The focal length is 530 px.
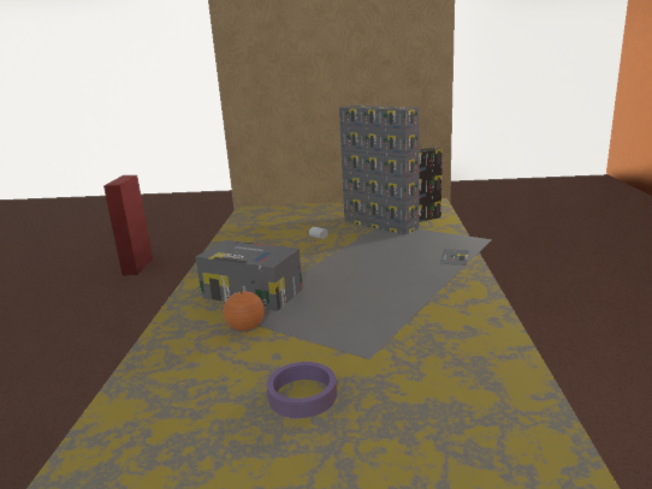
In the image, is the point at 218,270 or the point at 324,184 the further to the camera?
the point at 324,184

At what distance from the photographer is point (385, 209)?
1.312m

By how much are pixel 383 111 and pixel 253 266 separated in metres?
0.521

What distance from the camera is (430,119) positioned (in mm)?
1504

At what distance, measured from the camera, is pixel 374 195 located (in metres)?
1.322

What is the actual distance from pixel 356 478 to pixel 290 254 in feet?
1.572

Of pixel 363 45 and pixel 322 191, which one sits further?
pixel 322 191

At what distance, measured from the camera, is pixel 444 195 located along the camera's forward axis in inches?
62.16

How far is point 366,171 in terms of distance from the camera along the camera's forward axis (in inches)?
51.88

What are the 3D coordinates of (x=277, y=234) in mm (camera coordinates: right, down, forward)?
(-124, -25, 1353)

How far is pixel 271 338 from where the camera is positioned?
86.8 cm

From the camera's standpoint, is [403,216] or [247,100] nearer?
[403,216]

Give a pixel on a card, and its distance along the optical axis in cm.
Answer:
[455,257], 113.7 cm

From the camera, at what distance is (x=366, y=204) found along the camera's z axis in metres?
1.351

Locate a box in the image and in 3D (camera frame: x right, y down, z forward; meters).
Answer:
[380,166], at (0.133, -0.190, 1.283)

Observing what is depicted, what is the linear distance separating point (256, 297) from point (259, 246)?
161mm

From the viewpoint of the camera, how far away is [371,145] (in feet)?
4.213

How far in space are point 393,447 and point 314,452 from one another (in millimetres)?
92

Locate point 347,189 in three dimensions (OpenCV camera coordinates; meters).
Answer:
(0.055, -0.144, 1.380)
